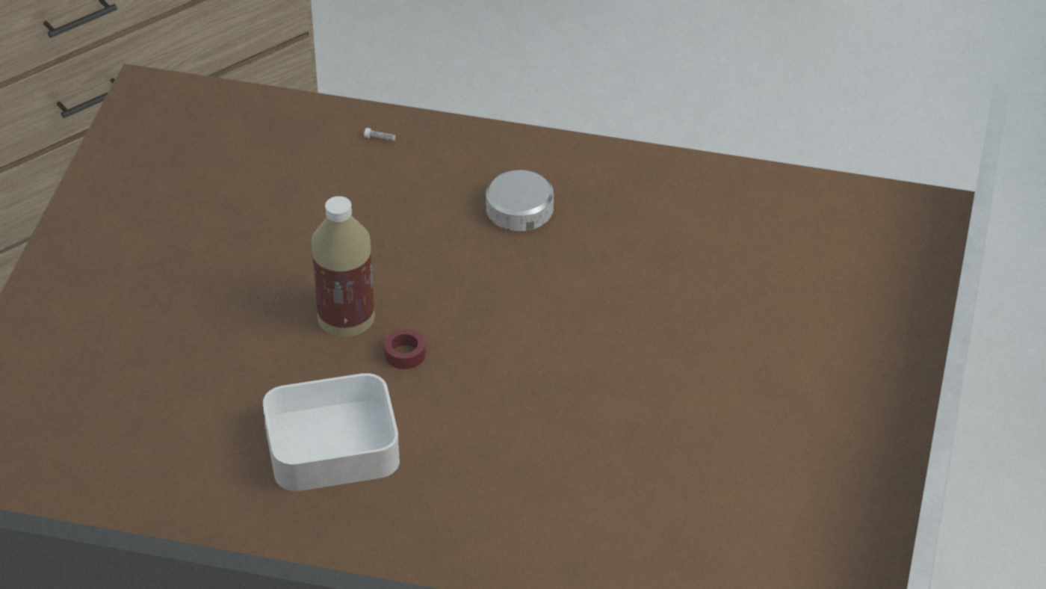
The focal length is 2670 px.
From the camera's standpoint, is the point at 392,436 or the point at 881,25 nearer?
the point at 392,436

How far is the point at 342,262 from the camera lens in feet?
10.31

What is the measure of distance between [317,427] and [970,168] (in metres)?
2.03

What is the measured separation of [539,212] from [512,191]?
47 mm

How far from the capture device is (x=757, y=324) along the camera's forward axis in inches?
127.49

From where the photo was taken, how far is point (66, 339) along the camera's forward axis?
3.23 meters

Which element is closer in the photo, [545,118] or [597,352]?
[597,352]

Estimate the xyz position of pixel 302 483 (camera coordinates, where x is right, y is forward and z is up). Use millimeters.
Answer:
(-250, 3043, -215)

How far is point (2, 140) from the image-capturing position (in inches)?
168.84

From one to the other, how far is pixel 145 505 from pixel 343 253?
375 mm

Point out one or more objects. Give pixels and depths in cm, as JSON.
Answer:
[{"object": "tray", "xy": [331, 432], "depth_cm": 311.1}, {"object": "can", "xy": [519, 200], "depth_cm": 334.8}]

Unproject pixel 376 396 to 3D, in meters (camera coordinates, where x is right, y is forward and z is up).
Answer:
(-0.171, 3.137, -0.120)

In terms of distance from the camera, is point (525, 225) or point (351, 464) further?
point (525, 225)

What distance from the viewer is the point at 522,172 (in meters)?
3.39

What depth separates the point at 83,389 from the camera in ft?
10.39

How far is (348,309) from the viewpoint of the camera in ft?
10.48

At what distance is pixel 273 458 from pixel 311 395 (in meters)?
0.11

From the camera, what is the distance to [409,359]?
3.18 metres
